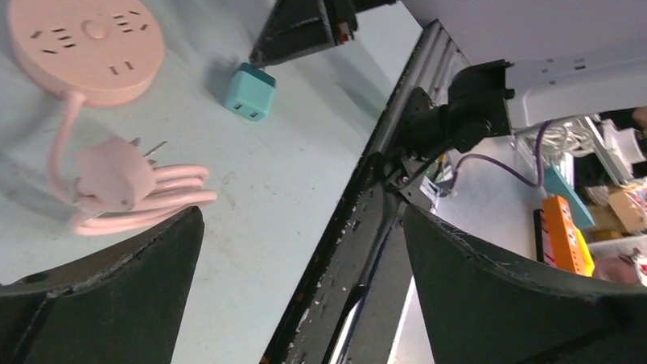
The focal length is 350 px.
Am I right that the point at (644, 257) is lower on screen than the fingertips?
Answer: Yes.
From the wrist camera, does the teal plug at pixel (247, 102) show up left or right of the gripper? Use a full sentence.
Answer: Compared with the jaws, the teal plug at pixel (247, 102) is off to the left.
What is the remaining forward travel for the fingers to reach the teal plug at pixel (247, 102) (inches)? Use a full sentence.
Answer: Projected onto the approach axis, the distance from the fingertips to the teal plug at pixel (247, 102) comes to 7.1 inches.
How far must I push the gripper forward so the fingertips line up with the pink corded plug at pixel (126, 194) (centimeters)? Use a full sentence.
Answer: Along the tool axis, the pink corded plug at pixel (126, 194) sits beyond the tool tip by 1.5 centimeters.
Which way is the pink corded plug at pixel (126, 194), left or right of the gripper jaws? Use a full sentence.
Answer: Compared with the jaws, the pink corded plug at pixel (126, 194) is off to the left.
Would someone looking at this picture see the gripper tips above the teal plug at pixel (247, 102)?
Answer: No.
